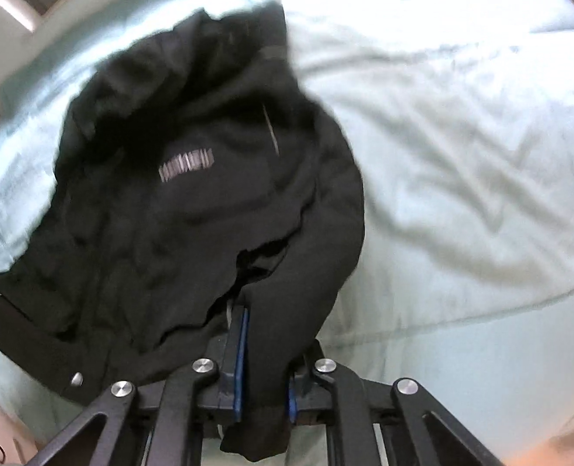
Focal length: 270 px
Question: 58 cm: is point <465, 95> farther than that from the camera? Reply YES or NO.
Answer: NO

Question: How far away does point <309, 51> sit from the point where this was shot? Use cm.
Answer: Depth: 31.7 cm.

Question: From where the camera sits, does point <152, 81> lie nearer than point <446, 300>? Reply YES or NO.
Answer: NO

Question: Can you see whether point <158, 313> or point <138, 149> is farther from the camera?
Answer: Point <138, 149>, by depth.

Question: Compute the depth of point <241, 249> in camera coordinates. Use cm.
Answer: Roughly 22.4 cm from the viewpoint.

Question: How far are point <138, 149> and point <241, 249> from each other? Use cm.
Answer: Somewhere around 23.7 cm.

